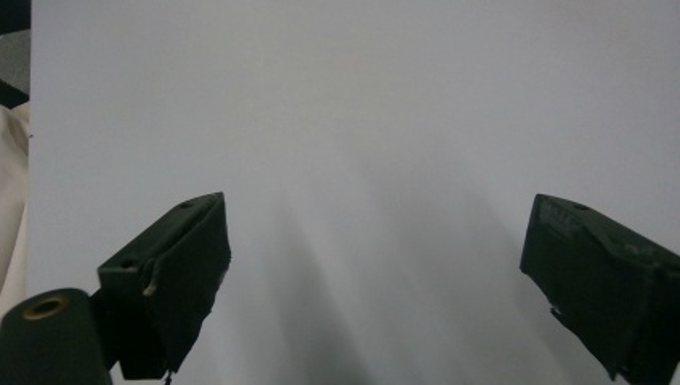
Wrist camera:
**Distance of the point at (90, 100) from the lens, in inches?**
roughly 8.6in

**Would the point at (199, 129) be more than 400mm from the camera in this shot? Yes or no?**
no

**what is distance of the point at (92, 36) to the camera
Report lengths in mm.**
roughly 258mm

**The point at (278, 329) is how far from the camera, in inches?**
roughly 5.4in

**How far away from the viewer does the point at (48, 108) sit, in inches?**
roughly 8.6in

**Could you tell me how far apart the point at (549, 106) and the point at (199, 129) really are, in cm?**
roughly 20.0cm

